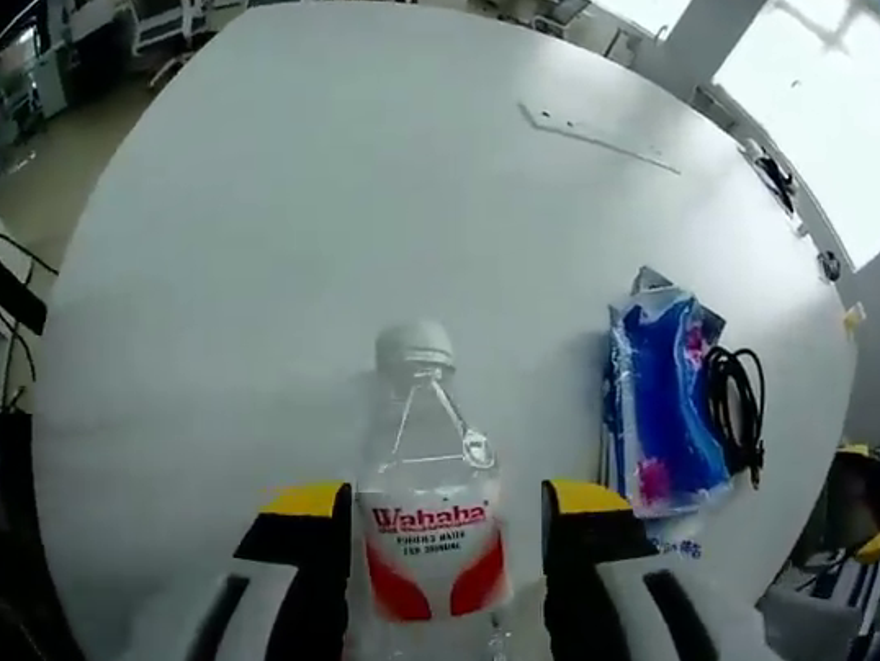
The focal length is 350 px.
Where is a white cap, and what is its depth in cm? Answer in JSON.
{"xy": [416, 342], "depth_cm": 13.3}
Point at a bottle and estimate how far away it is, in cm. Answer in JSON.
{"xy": [427, 486], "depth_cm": 10.0}
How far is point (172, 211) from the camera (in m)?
0.176
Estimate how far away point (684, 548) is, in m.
0.149
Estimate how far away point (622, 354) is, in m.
0.186
